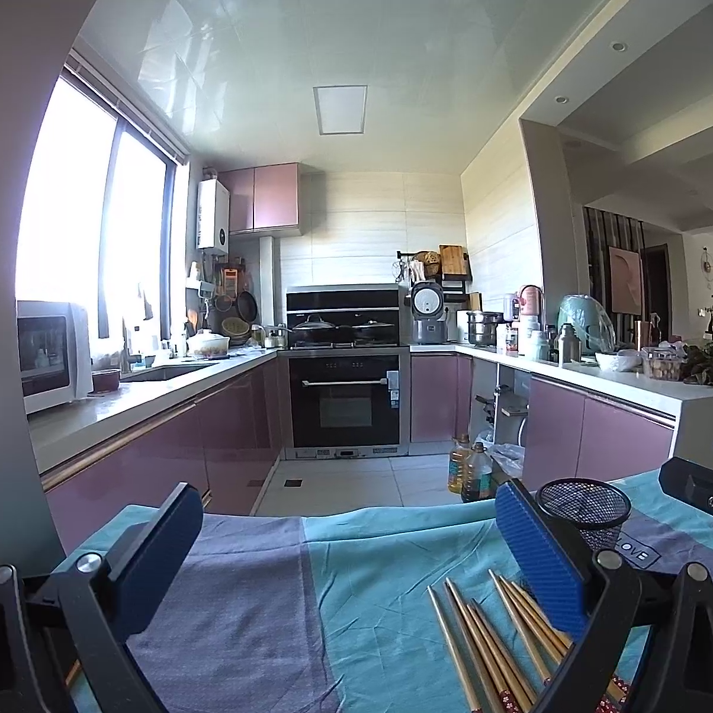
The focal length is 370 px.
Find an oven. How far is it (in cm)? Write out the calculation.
Pixel: (349, 398)
Opposite edges: (288, 404), (409, 401)
Apparent span = sqrt((409 - 288)^2 + (404 - 401)^2) = 121 px
Actual span ≈ 86.9 cm
Depth = focal length * actual span / apparent span = 370 * 86.9 / 121 = 265.7 cm
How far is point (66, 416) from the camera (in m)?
0.61
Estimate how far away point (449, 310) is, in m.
2.96
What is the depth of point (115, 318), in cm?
159.4
